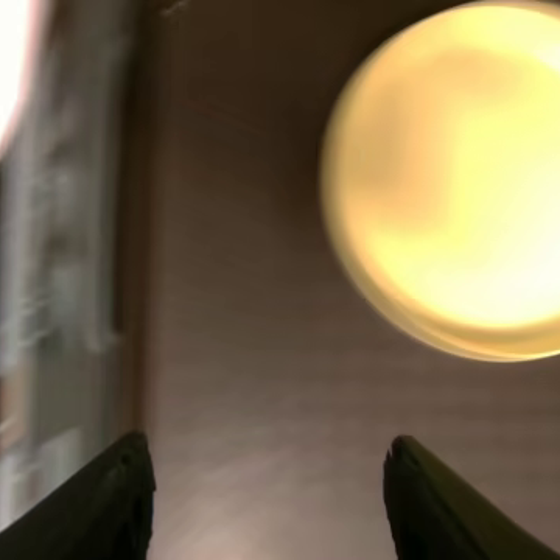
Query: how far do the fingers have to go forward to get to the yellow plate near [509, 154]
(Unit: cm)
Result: Roughly 20.5 centimetres.
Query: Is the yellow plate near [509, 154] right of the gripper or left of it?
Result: Right.
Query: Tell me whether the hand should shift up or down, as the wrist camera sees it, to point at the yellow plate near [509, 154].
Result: Up.
